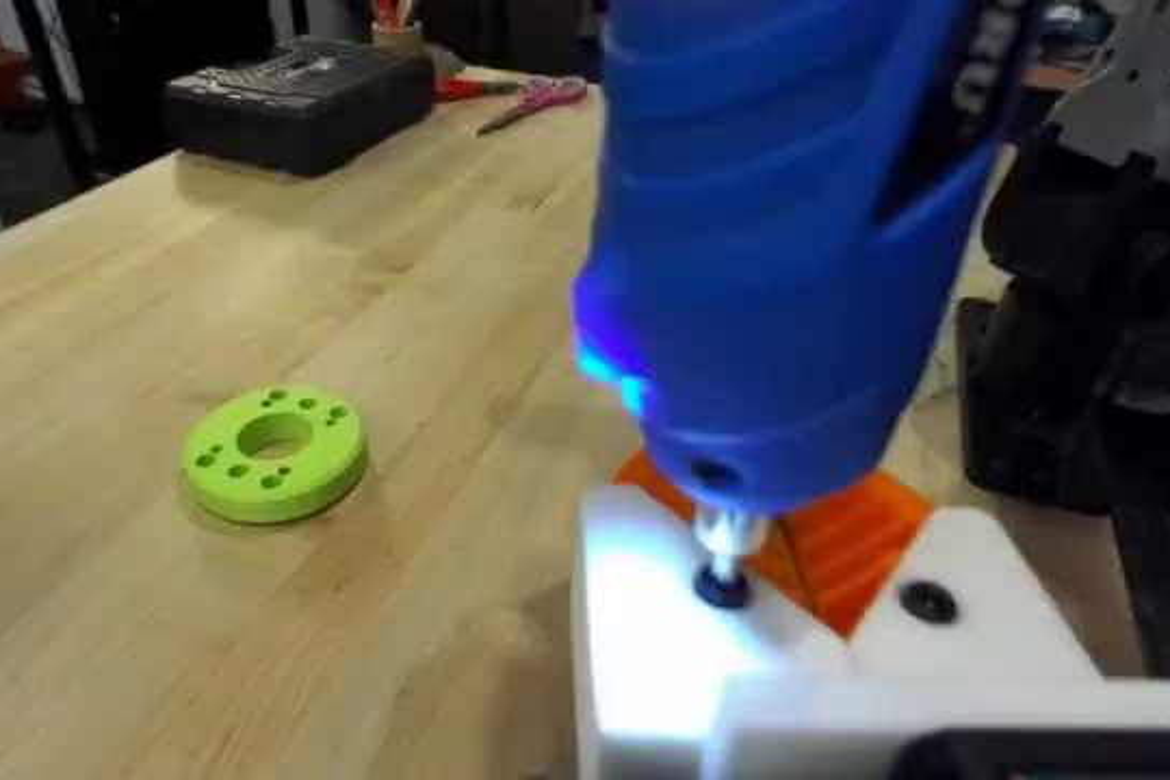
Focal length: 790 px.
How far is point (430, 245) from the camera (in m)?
0.61
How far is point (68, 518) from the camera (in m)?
0.38
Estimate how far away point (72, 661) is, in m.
0.32
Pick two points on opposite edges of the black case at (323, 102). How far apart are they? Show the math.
Real span: about 27.0 cm
Edge pixels: (179, 148), (433, 67)
Span in the image = sqrt((433 - 179)^2 + (148 - 67)^2) = 267 px
